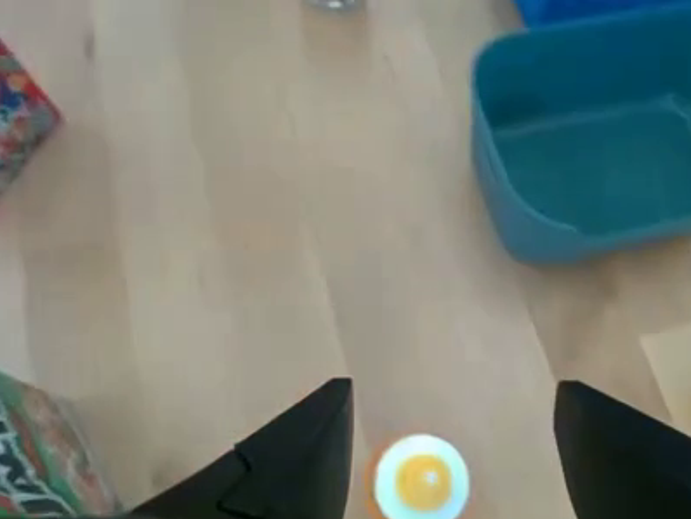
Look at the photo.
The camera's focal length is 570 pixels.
(1) If we only count the gripper's forward direction, how far is the teal basket at (631,148) from the fingertips, in mm?
Solution: Roughly 228 millimetres ahead of the tips.
(2) Compute the x-y correction (tool frame, no approach) needed to point the gripper at the teal basket at (631,148). (Unit: mm)
Solution: 113 millimetres right and 30 millimetres up, roughly.
